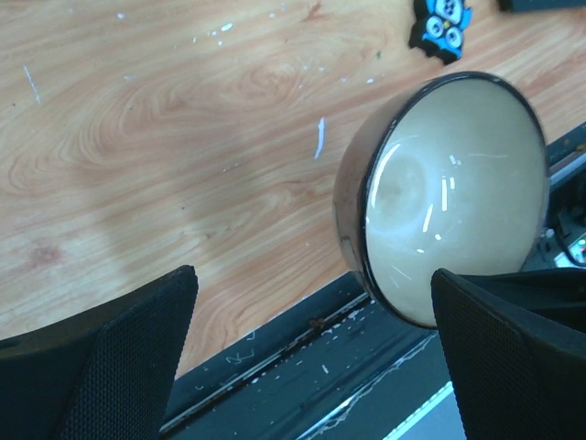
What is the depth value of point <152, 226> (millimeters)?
273 millimeters
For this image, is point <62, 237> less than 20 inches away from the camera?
yes
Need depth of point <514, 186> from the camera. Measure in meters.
0.219 meters
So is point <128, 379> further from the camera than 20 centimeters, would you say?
no
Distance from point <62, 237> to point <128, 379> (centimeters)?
19.0 centimeters
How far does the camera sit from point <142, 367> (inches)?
4.1 inches
